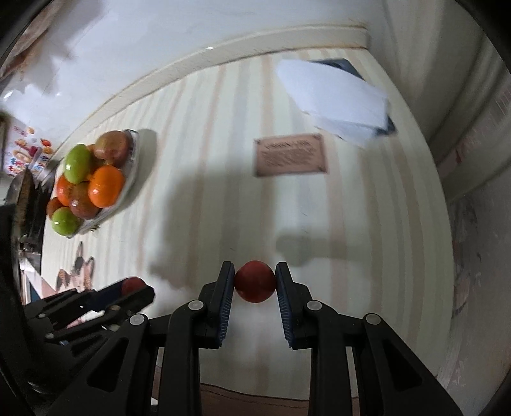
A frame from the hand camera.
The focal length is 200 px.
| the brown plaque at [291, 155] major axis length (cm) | 7.3 |
